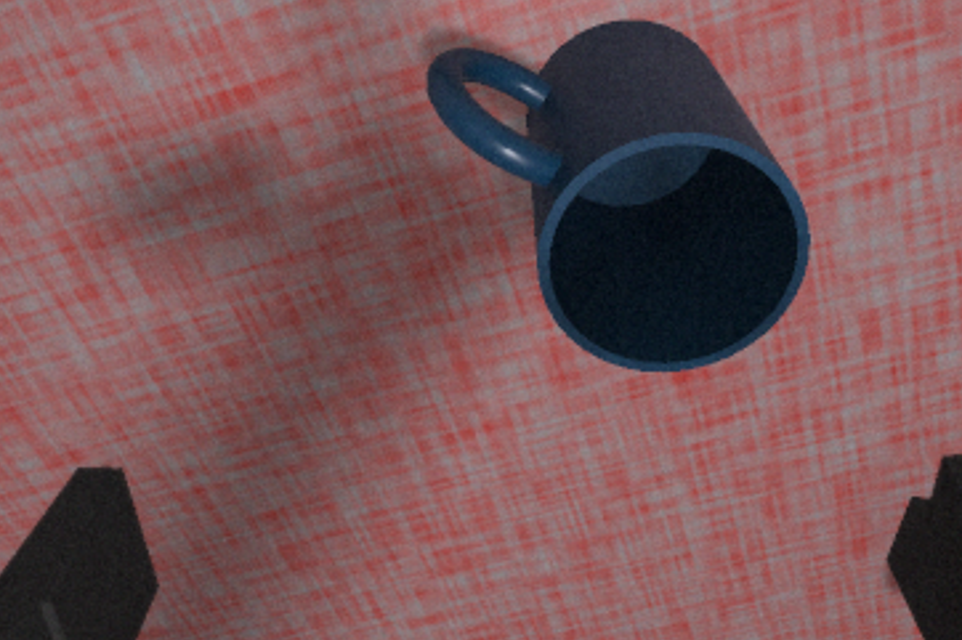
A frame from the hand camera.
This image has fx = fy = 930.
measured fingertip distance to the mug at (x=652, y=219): 0.20 m.
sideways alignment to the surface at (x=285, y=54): Left: 0.08 m.
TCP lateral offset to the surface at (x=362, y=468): Left: 0.07 m.
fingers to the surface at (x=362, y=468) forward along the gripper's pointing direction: 0.20 m.
